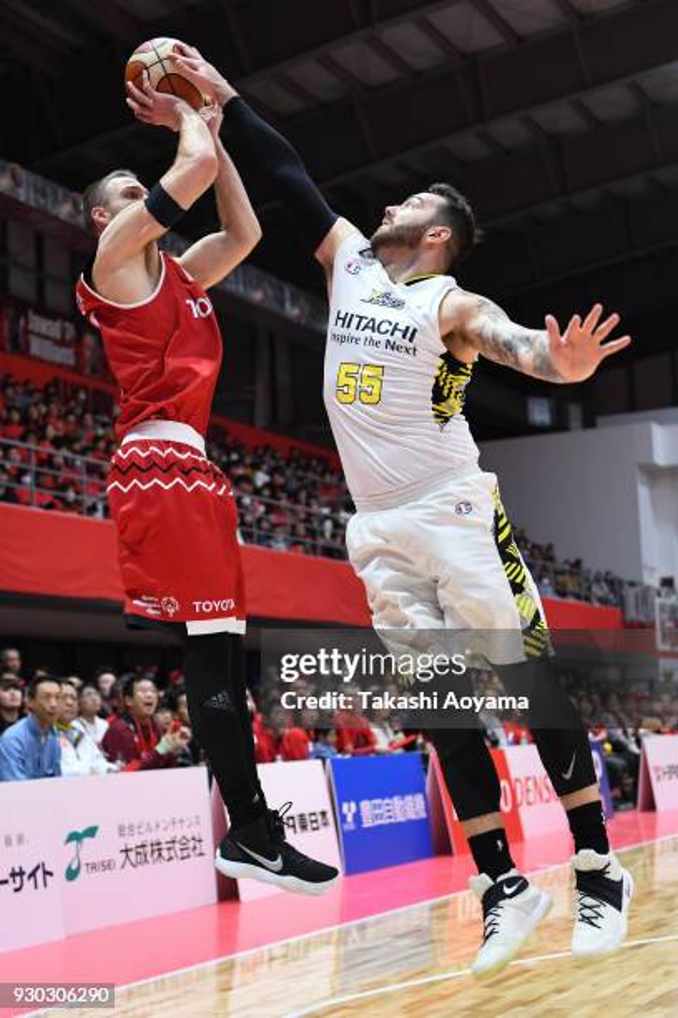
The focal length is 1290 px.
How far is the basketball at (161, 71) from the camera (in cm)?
432.0
